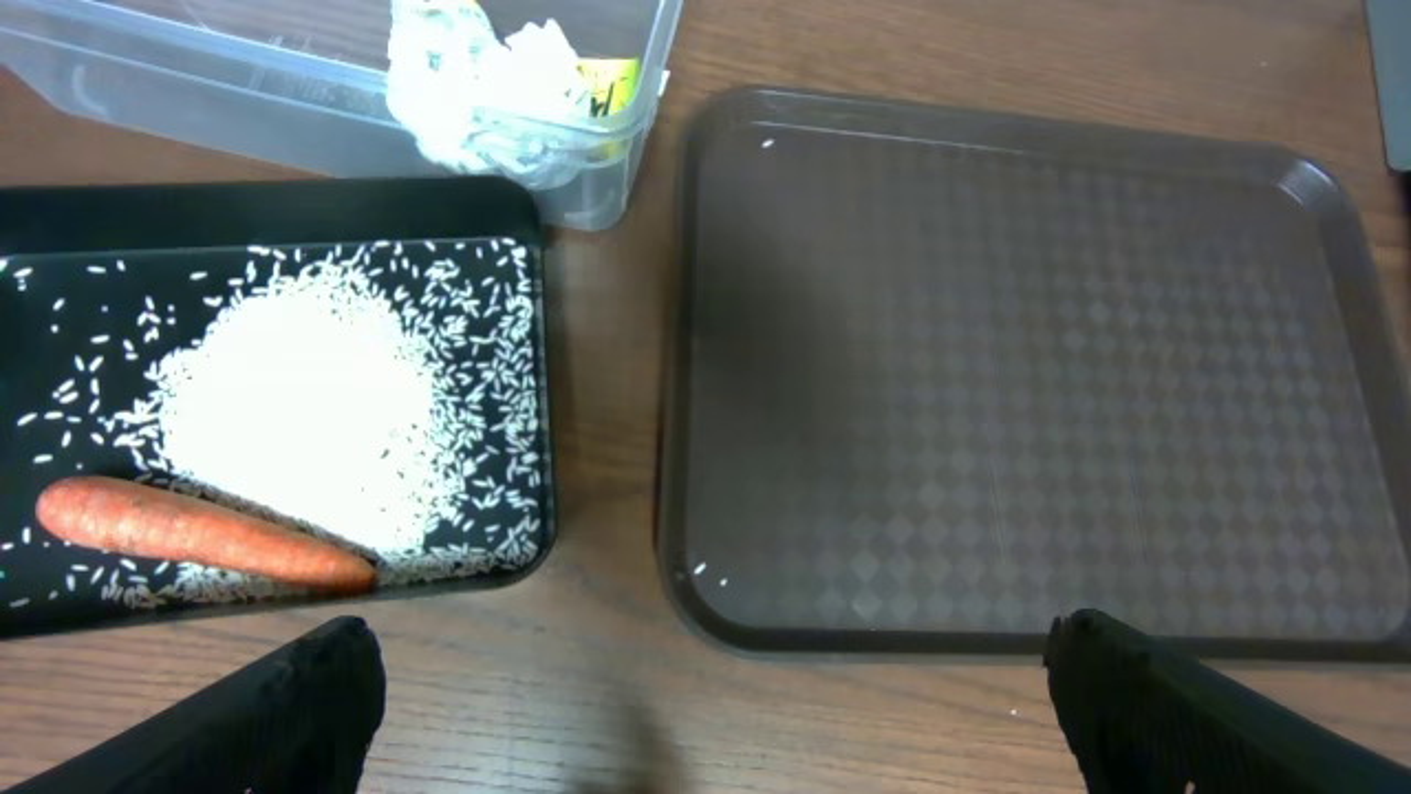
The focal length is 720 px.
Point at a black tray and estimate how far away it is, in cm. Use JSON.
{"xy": [1037, 393], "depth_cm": 37.4}
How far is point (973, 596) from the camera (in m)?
0.339
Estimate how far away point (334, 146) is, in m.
0.332
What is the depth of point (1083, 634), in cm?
8.9
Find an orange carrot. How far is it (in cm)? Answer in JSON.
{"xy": [135, 519], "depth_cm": 28.5}
